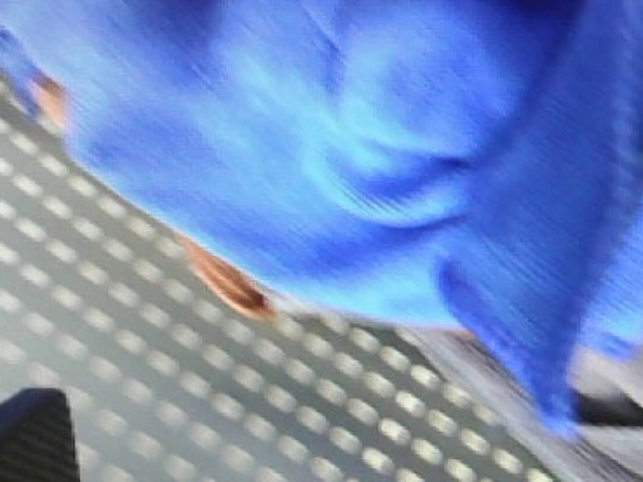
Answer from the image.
the spot at 152,439 or the spot at 539,380 nearer to camera
1) the spot at 152,439
2) the spot at 539,380
2) the spot at 539,380
the towel near 431,86 or the spot at 584,174 nearer to camera
1) the towel near 431,86
2) the spot at 584,174
2) the spot at 584,174
the spot at 6,434 or the spot at 337,423 nearer to camera
1) the spot at 6,434
2) the spot at 337,423
1) the spot at 6,434
